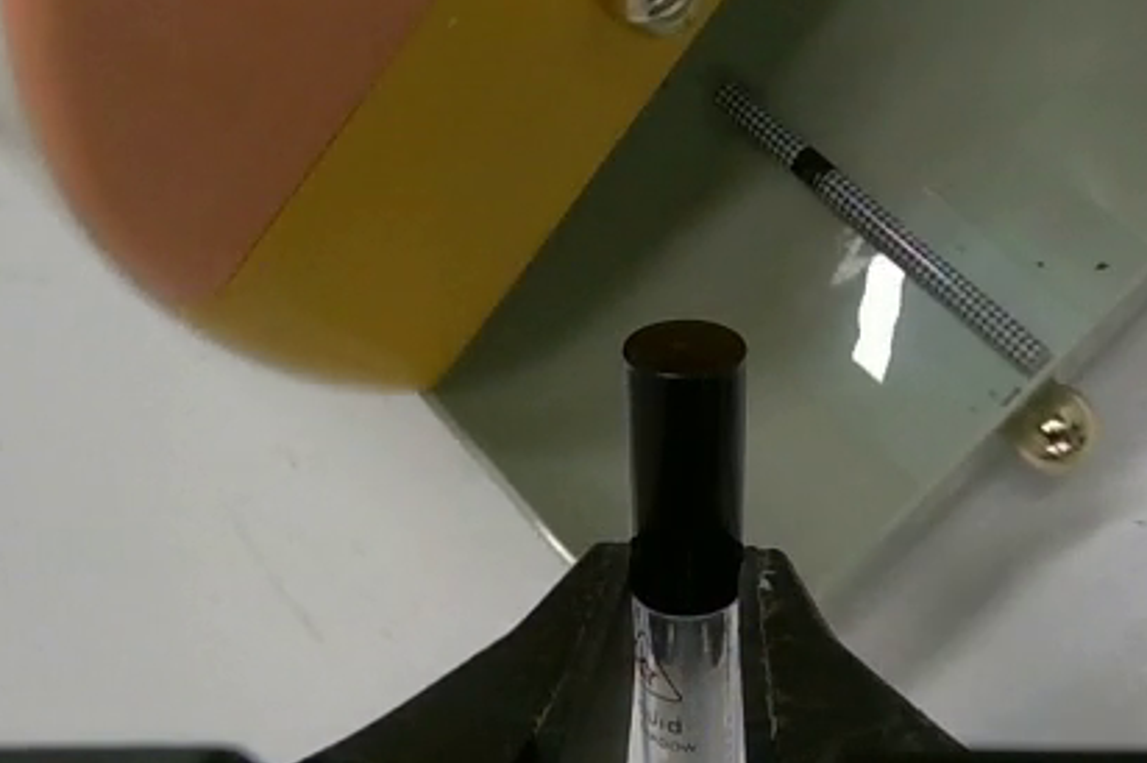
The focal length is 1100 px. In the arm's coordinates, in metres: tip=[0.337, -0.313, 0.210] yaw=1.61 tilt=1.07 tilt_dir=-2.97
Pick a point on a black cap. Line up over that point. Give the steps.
Black cap: at (686, 441)
Going straight down, the gripper lands at: (688, 573)
Offset right in the picture ≈ 0.007 m
Offset up in the picture ≈ 0.015 m
Picture right, in the arm's axes = (cos(yaw), sin(yaw)) = (cos(1.61), sin(1.61)) = (-0.039, 0.999)
Picture up, in the arm's axes = (-sin(yaw), cos(yaw)) = (-0.999, -0.039)
Move = offset right × picture right + offset up × picture up = 0.007 × (-0.039, 0.999) + 0.015 × (-0.999, -0.039) = (-0.015, 0.006) m
Target = tip + move = (0.337, -0.313) + (-0.015, 0.006) = (0.322, -0.307) m
Distance to move = √((-0.015)² + 0.006²) = 0.016 m
Lined up already (within 0.02 m)? 0.016 < 0.02, so yes
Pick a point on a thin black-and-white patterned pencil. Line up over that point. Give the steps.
Thin black-and-white patterned pencil: at (875, 232)
Going straight down, the gripper lands at: (688, 573)
Offset right in the picture ≈ 0.008 m
Offset up in the picture ≈ 0.114 m
Picture right, in the arm's axes = (cos(yaw), sin(yaw)) = (cos(1.61), sin(1.61)) = (-0.039, 0.999)
Picture up, in the arm's axes = (-sin(yaw), cos(yaw)) = (-0.999, -0.039)
Move = offset right × picture right + offset up × picture up = 0.008 × (-0.039, 0.999) + 0.114 × (-0.999, -0.039) = (-0.114, 0.004) m
Target = tip + move = (0.337, -0.313) + (-0.114, 0.004) = (0.223, -0.309) m
Distance to move = √((-0.114)² + 0.004²) = 0.114 m
Lined up already (within 0.02 m)? 0.114 ≥ 0.02, so no
